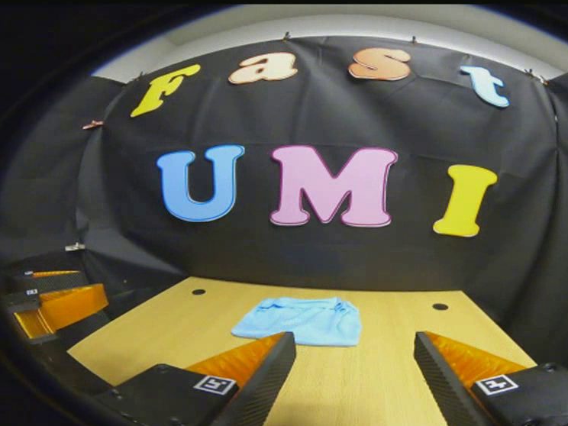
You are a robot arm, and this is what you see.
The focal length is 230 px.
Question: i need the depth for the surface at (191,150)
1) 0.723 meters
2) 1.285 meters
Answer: 1

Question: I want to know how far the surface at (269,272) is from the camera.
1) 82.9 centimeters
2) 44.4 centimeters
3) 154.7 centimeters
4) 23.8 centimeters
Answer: 1

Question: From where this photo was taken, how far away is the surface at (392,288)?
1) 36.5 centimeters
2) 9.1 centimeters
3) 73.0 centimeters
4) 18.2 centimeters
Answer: 3

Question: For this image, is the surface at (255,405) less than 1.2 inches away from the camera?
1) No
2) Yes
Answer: 1

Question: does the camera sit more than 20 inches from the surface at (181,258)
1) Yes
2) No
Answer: 1

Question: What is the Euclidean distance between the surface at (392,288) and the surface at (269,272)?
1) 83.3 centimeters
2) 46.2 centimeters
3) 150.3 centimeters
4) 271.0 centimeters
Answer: 2

